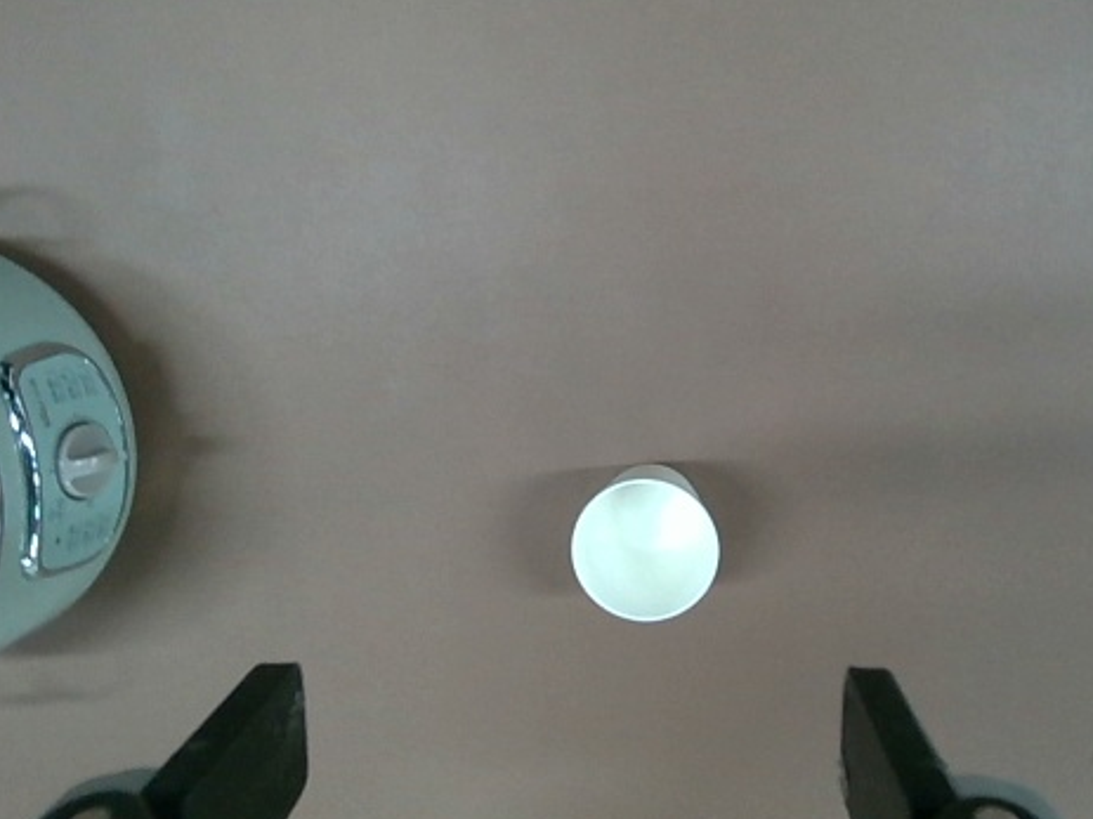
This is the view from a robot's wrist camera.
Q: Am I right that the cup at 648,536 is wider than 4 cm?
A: Yes
